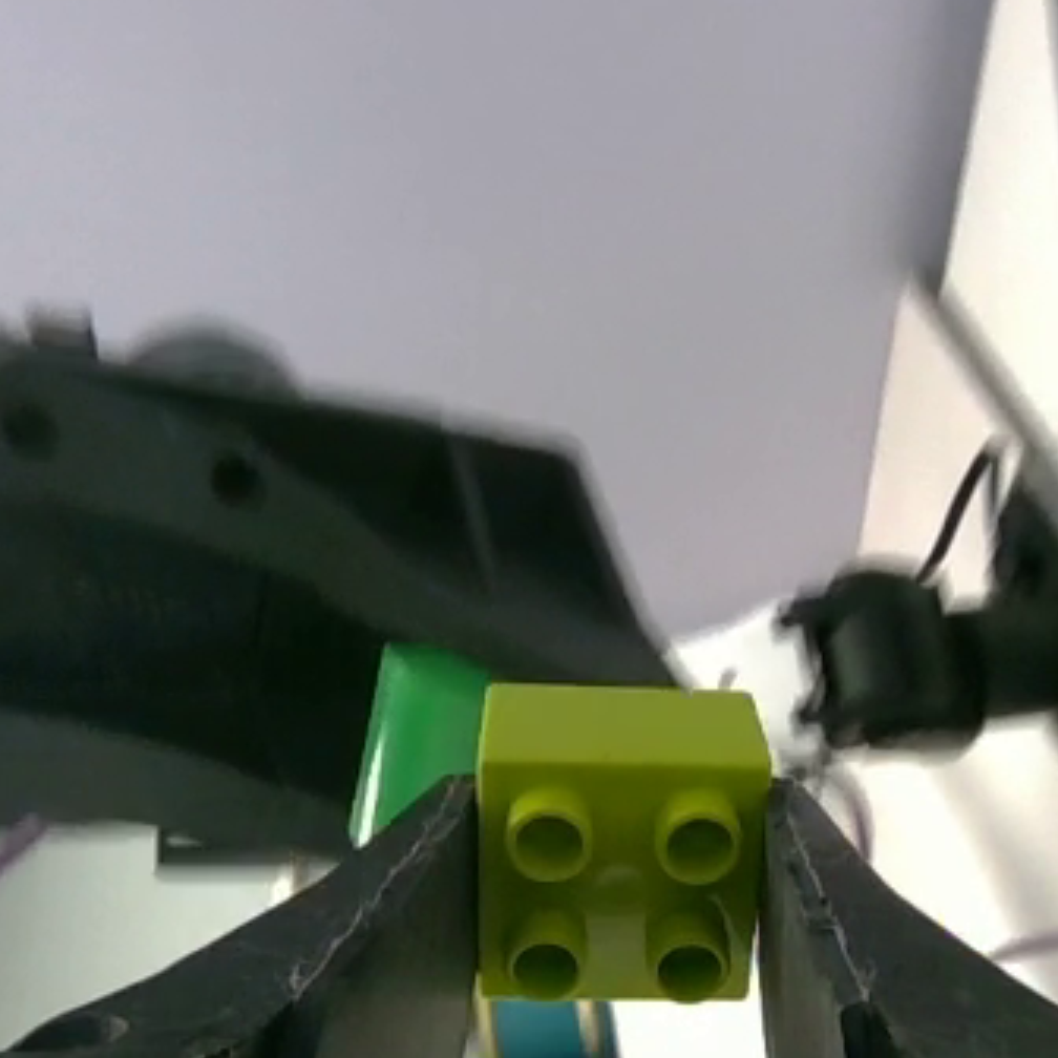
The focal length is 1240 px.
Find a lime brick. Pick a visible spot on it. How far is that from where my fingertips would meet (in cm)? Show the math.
Where the fingertips would meet: pixel (621, 795), depth: about 14.9 cm
Lime brick: pixel (618, 842), depth: about 13.9 cm
Forward = object depth - fingertip depth = 13.9 - 14.9 = -1.0 cm
Right of the fingertips: about 0.0 cm
Down from the fingertips: about 0.4 cm
Total distance = sqrt(forward^2 + right^2 + down^2) = sqrt((-1.0)^2 + 0.0^2 + 0.4^2) = 1.1 cm
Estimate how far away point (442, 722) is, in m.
0.176
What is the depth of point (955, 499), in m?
0.708
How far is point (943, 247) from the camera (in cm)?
77.8
